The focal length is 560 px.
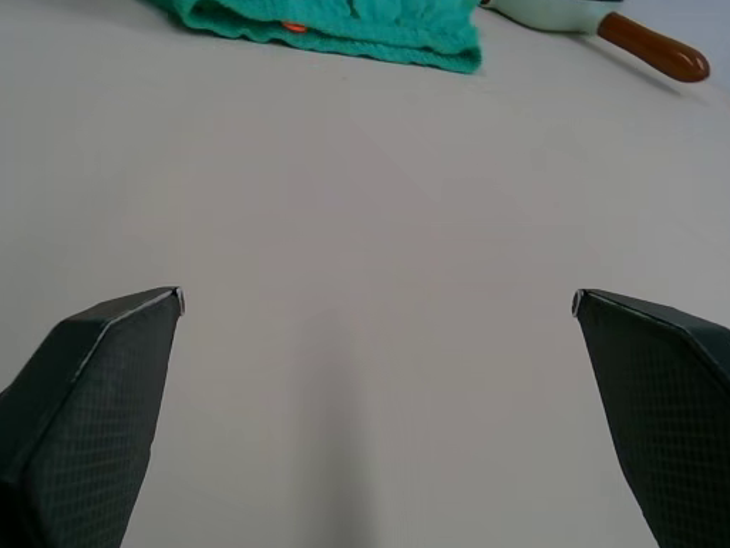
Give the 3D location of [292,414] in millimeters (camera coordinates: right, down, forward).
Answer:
(-21, 40, 158)

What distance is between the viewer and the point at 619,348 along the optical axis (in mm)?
87

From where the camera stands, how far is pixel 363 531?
0.451ft

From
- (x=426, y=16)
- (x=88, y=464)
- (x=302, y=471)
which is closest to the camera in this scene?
(x=88, y=464)

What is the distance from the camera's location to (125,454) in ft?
0.242

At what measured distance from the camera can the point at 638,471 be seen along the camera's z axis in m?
0.080

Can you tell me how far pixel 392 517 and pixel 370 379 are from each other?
4.4 centimetres

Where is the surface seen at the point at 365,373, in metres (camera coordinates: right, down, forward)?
(0.000, 0.031, 0.176)

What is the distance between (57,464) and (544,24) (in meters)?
0.652

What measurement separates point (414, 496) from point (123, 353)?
99 millimetres

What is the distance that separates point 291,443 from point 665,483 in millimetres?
100

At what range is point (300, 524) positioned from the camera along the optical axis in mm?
135

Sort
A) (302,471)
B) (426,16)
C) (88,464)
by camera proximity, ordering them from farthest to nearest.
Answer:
(426,16), (302,471), (88,464)

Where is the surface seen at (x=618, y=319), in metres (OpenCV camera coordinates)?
(0.039, 0.007, 0.087)

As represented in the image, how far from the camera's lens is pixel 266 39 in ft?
1.207

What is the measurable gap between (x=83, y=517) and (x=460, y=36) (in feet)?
1.458

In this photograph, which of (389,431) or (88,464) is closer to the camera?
(88,464)

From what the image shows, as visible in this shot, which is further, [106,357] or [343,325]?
[343,325]

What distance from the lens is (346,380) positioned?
0.565ft

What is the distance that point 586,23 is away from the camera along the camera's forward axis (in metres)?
0.605

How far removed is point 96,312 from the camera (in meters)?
0.075

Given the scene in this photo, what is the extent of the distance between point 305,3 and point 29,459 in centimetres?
38.6
